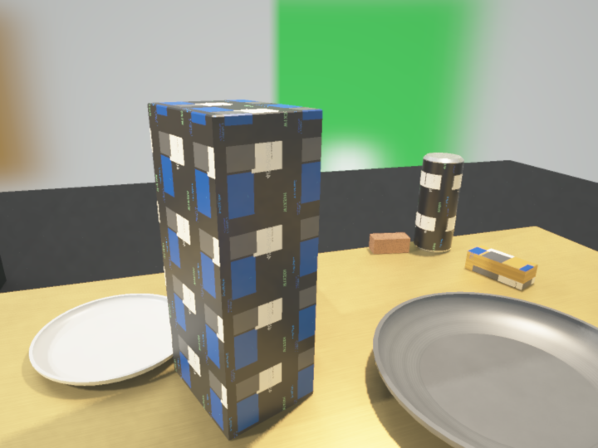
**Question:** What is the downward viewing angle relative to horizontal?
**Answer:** about 20°

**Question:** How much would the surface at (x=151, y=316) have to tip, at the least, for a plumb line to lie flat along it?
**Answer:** about 90°

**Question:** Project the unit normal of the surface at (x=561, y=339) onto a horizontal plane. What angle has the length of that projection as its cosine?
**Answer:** about 67°

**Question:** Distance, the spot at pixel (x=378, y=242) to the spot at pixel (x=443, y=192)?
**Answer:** about 11 cm

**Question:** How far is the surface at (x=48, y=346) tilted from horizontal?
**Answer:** about 20°

